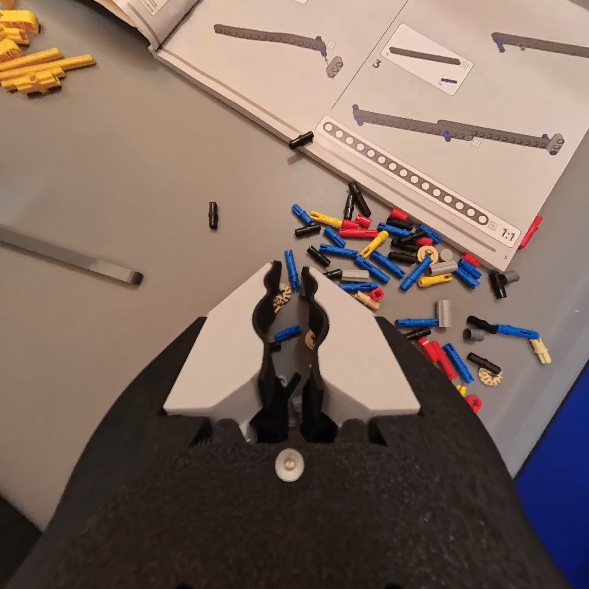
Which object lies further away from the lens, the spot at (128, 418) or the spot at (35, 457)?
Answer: the spot at (35, 457)
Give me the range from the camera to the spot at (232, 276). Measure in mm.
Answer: 154 millimeters
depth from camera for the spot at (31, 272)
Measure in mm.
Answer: 153 millimeters
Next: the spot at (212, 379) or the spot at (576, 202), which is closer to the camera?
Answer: the spot at (212, 379)
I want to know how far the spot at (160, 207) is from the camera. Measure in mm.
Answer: 159 millimeters
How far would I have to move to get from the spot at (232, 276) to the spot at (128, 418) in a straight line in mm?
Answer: 102 millimeters
